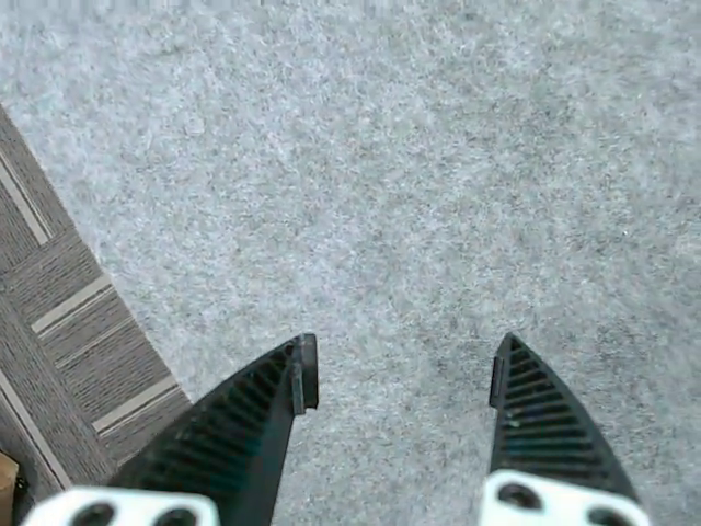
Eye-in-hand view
The wooden floor at x=55, y=318 and the spot at x=303, y=431: which of them is farther from the lens?
The wooden floor at x=55, y=318
Can you measure the wooden floor at x=55, y=318 to the spot at x=179, y=477?
Approximately 39.9 inches
Can you tell how far the spot at x=308, y=78 is from the camera?
Approximately 7.1 inches
Camera distance of the spot at x=662, y=329?
Approximately 6.9 inches
Estimate depth: the spot at x=36, y=213.
Approximately 36.4 inches
What is the depth value of the spot at x=179, y=477?
Approximately 3.2 inches
What's the depth to the spot at x=438, y=232?
Approximately 7.1 inches
